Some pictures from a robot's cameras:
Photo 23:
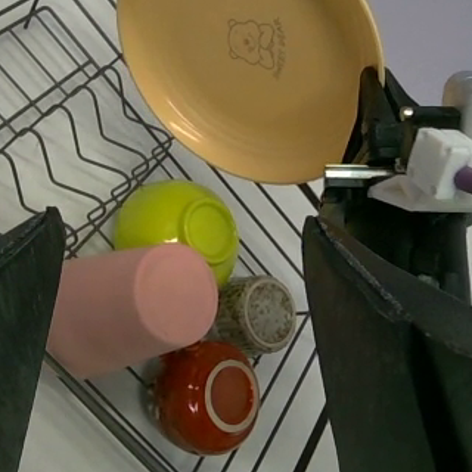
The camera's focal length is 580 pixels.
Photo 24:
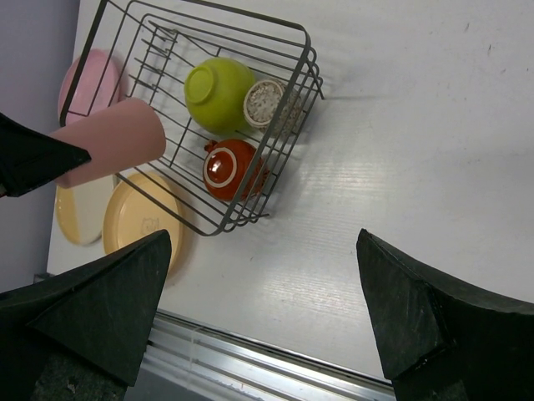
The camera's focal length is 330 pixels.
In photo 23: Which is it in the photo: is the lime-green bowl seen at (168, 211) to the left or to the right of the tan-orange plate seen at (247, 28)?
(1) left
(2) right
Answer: 1
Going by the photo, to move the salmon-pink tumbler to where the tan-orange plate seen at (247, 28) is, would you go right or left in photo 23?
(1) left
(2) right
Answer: 2
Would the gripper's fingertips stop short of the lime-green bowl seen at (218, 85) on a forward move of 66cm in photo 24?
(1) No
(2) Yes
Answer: 1
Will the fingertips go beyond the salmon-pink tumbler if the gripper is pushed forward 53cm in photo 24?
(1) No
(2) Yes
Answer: 2
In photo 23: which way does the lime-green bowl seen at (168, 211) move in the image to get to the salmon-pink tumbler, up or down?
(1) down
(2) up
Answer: 1
